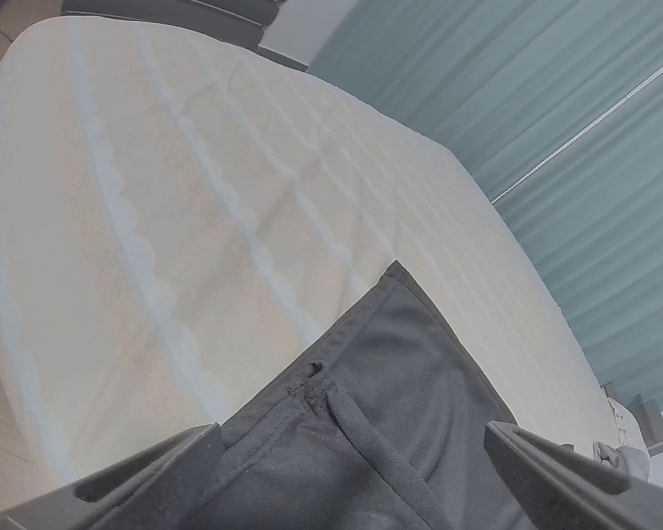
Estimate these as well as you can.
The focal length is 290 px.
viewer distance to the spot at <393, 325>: 0.233 metres
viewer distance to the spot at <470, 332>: 0.323 metres
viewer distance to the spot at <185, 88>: 0.252 metres
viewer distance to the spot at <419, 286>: 0.284 metres
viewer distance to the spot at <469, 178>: 1.164 metres
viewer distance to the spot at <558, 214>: 1.209 metres
